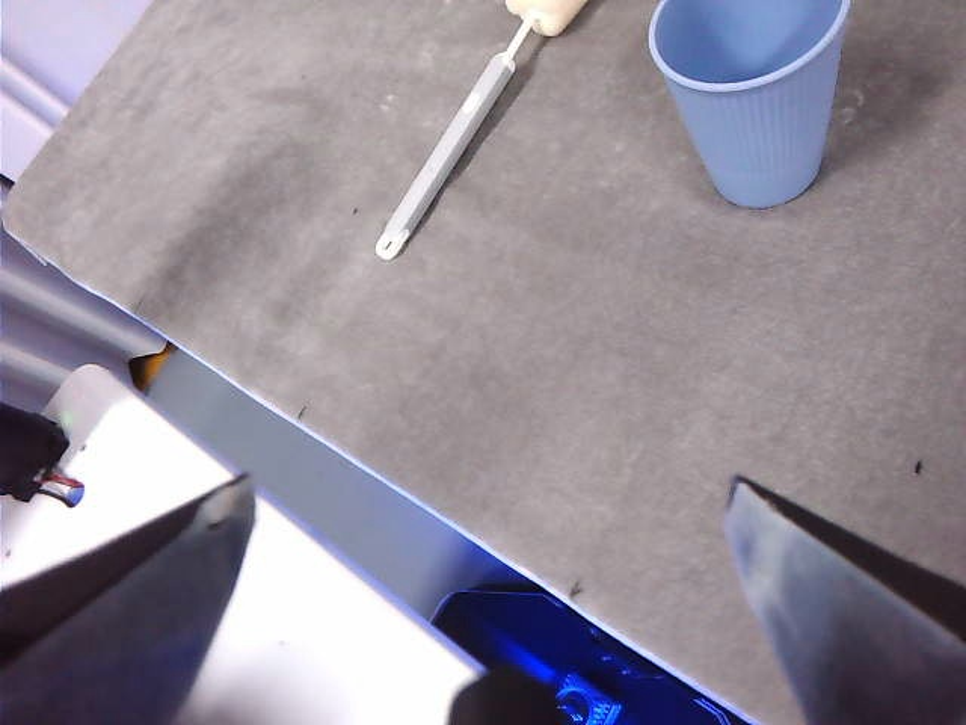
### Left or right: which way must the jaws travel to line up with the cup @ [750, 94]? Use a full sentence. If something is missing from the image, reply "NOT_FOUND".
In the photo, the cup @ [750, 94] is found to the right of the gripper.

